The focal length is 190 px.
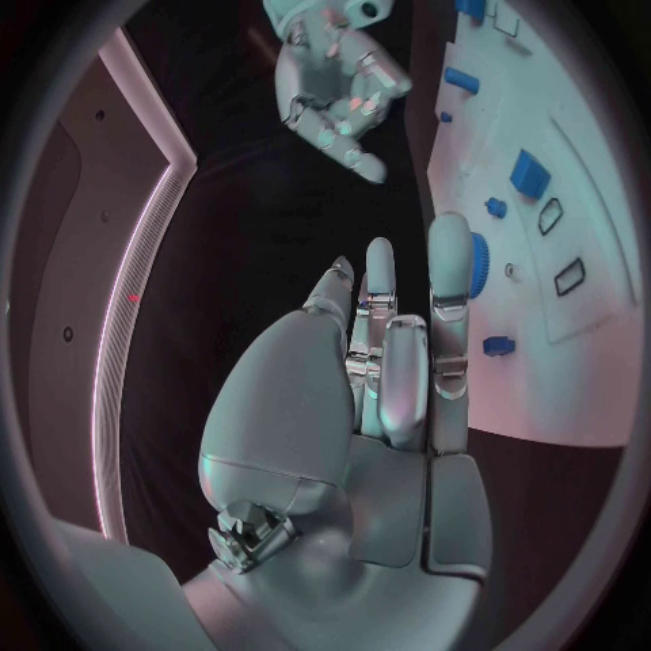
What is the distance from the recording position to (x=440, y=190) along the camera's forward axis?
0.263m

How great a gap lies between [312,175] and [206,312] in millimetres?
697

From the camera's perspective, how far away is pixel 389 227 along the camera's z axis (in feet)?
2.087

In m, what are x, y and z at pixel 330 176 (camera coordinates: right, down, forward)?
(0.004, -0.550, 0.750)

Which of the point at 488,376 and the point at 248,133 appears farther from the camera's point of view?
the point at 248,133

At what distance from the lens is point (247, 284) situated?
69.3 cm

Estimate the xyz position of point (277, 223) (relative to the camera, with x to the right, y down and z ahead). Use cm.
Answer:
(-22.4, -35.7, 73.6)

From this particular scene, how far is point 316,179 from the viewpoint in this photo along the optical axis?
75.9 cm

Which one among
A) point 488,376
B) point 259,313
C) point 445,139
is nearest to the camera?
point 488,376

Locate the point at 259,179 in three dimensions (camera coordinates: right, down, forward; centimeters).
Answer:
(-37.1, -62.7, 83.2)

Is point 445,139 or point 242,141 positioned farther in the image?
point 242,141

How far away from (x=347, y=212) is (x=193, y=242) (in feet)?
2.786

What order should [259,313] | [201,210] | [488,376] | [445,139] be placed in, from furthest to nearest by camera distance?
[201,210]
[259,313]
[445,139]
[488,376]

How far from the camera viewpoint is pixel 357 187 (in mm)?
712

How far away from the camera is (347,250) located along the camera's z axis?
649 millimetres

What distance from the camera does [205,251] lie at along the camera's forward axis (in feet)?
2.591

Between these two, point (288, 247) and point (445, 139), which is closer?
point (445, 139)

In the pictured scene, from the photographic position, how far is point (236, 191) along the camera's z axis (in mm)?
849

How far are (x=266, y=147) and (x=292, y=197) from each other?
49.3 cm

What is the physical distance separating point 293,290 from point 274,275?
0.100 m

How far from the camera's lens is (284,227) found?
0.725m

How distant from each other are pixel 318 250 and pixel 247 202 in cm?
48.0

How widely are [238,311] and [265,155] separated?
2.606 ft
